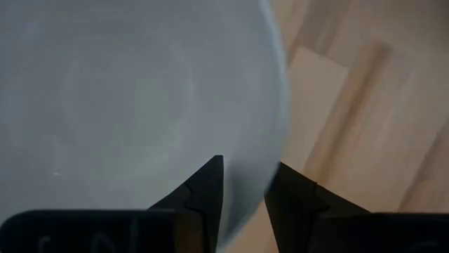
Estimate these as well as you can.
tool tip to the white bowl near (133,105) (m) = 0.082
